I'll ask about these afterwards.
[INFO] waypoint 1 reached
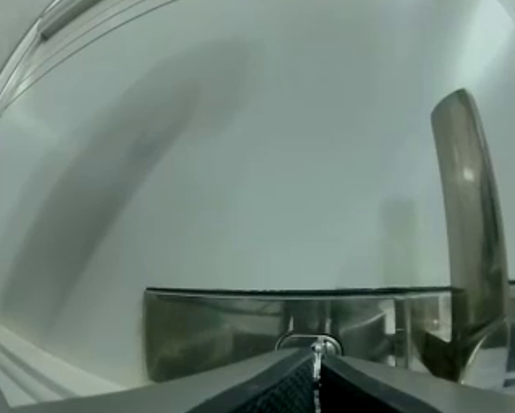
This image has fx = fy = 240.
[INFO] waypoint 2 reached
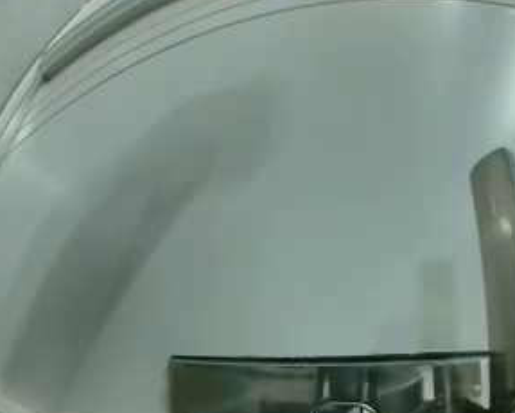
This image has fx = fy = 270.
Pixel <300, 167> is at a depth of 220 mm.
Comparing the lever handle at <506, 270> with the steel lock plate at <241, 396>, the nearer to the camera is the lever handle.
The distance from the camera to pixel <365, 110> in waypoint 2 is 227 mm.
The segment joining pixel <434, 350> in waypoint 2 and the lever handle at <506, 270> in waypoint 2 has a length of 75 mm.
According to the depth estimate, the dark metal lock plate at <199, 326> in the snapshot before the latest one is 158 mm from the camera.
